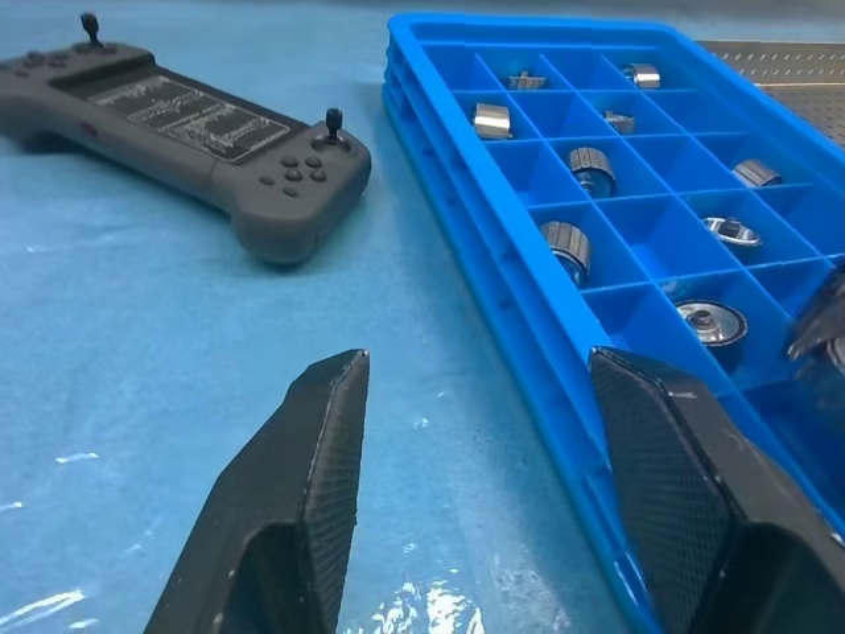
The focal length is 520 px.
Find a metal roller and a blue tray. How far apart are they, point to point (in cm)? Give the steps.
Metal roller: pixel (571, 245), depth ≈ 22.9 cm
Blue tray: pixel (705, 122), depth ≈ 34.8 cm
Gap across the image ≈ 16.2 cm
Depth gap = 34.8 − 22.9 = 11.9 cm
Distance = √(gap across the image² + depth gap²) = √(16.2² + 11.9²) = 20.1 cm
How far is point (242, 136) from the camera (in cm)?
26.3
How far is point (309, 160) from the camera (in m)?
0.247
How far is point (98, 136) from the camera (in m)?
0.261
